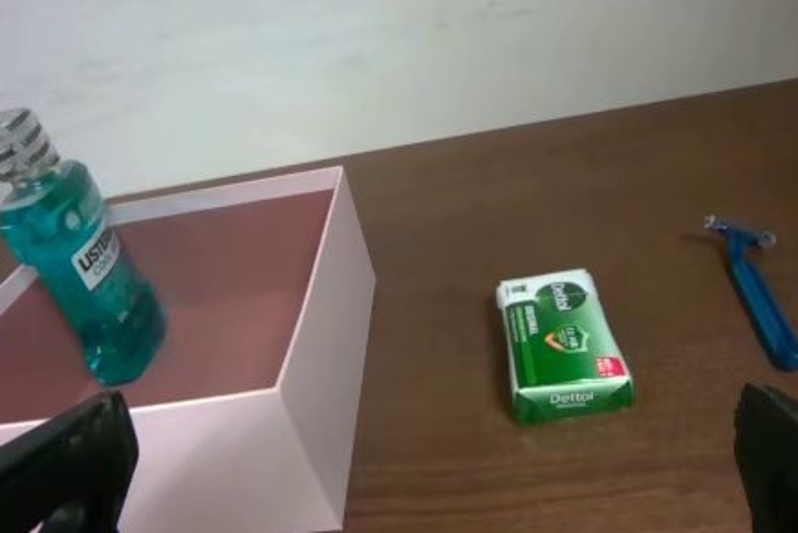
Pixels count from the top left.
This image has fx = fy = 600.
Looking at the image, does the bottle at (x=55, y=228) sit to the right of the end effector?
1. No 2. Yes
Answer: 1. No
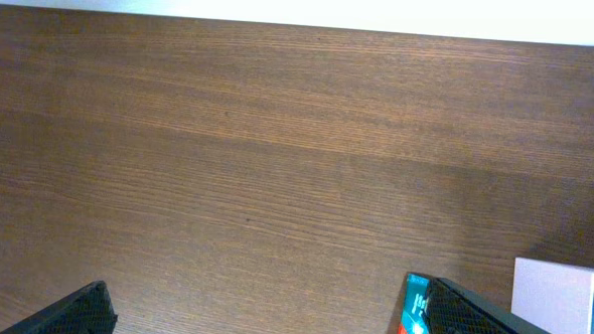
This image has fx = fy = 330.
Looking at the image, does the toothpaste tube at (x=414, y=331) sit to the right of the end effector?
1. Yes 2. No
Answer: 1. Yes
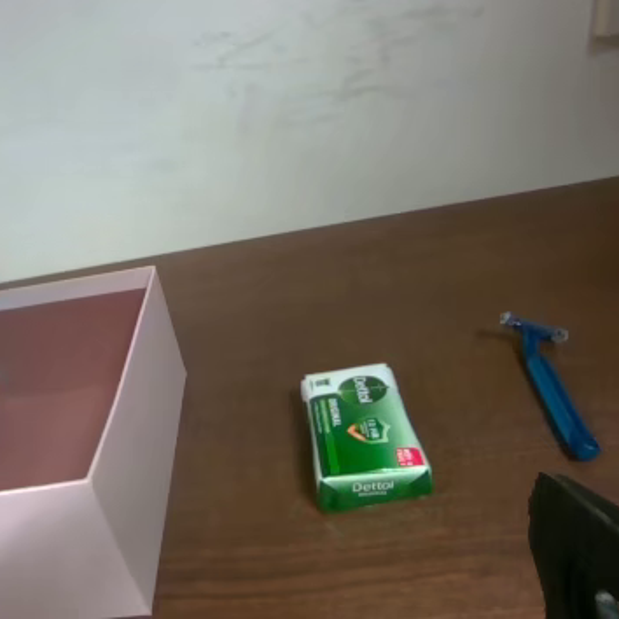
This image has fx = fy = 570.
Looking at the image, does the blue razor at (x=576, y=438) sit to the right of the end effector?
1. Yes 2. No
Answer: 1. Yes
